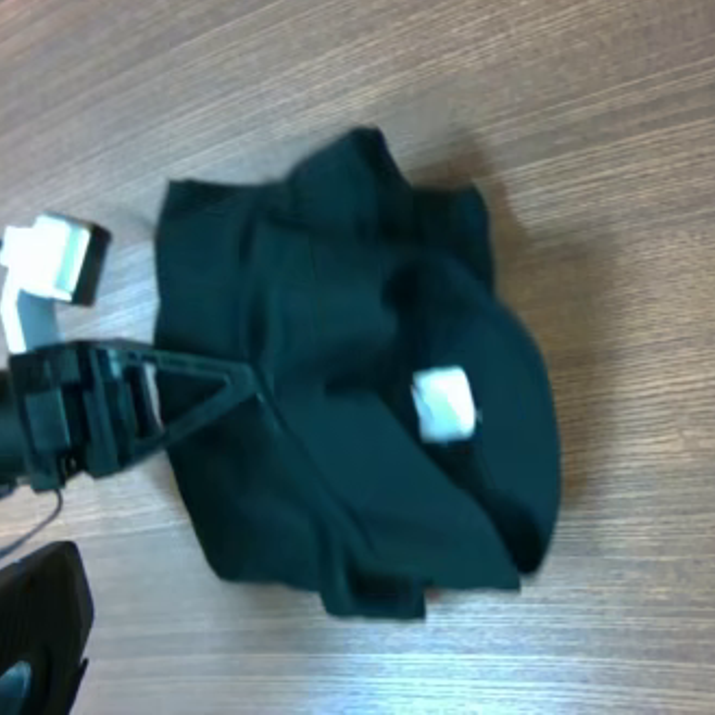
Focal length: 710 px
(1) The small white label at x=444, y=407 is the goal: which vertical direction on screen gets the garment at x=324, y=268 there?
[A] down
[B] up
Solution: A
(2) For the garment at x=324, y=268 to end up at the small white label, does it shift right or left?
[A] left
[B] right
Solution: B
(3) In this gripper camera view, is the small white label too wide to fit between fingers that open to 0.39 inches?
[A] Yes
[B] No
Solution: A
